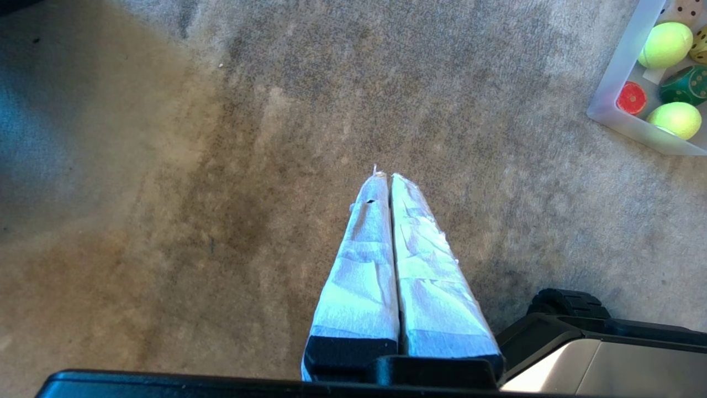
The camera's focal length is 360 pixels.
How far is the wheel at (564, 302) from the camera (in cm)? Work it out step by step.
Actual span ≈ 10.3 cm
Edge pixels: (532, 300), (602, 305)
Span in pixels = √((602 - 532)² + (305 - 300)²) = 70 px
Distance = focal length · actual span / span in pixels = 360 · 10.3 / 70 = 53.0 cm
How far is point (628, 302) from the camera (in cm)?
59.2
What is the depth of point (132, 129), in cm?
56.2
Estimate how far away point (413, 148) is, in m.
0.571
